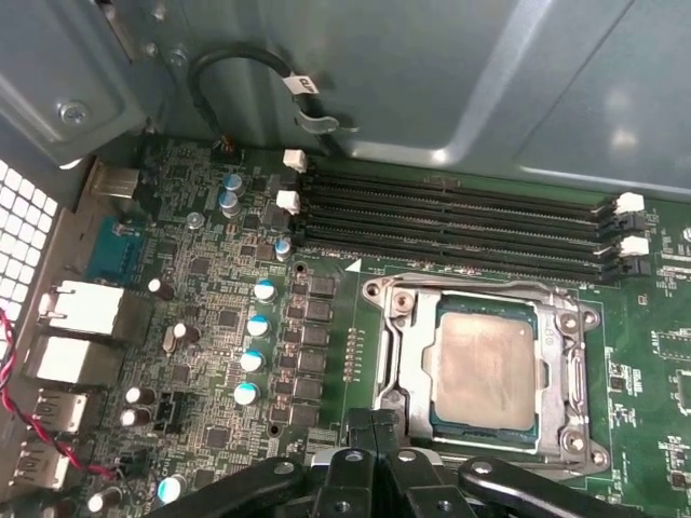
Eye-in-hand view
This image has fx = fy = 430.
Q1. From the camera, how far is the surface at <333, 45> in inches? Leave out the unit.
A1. 5.8

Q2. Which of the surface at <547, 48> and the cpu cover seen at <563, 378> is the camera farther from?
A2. cpu cover seen at <563, 378>

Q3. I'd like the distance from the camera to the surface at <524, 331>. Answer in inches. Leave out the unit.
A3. 6.8

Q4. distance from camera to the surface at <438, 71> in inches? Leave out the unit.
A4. 6.1

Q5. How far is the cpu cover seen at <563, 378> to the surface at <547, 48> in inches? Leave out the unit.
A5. 4.8

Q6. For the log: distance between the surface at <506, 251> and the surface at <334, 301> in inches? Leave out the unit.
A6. 3.2

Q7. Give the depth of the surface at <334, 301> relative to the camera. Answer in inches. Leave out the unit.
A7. 7.1

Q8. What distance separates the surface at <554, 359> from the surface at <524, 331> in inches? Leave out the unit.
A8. 0.6

